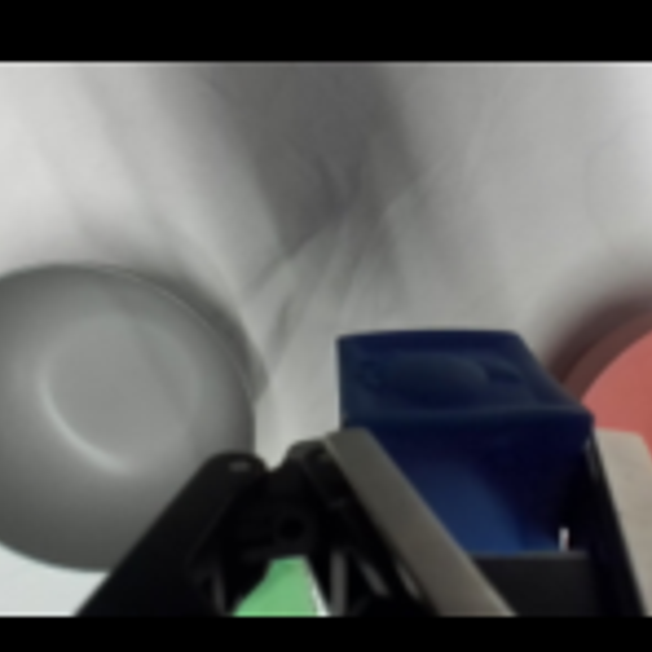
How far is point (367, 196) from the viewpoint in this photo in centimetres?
30.8

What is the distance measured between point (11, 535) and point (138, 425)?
0.090 m

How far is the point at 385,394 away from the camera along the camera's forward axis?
0.414 ft

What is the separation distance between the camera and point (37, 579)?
1.211 feet

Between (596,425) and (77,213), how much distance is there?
0.346m

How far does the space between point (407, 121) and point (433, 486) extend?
0.236 meters

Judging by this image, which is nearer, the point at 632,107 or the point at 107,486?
the point at 632,107

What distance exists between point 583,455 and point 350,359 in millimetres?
61

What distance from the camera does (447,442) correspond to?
115mm

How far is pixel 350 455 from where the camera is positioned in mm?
102

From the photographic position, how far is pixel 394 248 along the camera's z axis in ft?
1.036

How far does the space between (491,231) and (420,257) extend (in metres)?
0.044

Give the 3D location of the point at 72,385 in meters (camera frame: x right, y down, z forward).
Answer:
(-0.158, 0.037, 0.333)

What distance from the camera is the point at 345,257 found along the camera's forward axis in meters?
0.317

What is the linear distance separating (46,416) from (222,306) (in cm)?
13.2

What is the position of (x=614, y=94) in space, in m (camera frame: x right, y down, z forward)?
(0.159, -0.128, 0.297)

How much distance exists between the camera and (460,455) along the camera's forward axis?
115 mm

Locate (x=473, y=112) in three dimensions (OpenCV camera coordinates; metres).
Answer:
(0.082, -0.118, 0.298)

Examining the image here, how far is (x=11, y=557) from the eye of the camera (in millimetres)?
365

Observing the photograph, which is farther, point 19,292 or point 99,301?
point 99,301

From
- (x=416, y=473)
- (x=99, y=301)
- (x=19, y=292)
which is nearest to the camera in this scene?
(x=416, y=473)

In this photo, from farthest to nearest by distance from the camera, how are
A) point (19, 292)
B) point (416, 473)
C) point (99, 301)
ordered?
point (99, 301) → point (19, 292) → point (416, 473)

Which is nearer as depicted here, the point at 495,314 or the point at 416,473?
the point at 416,473
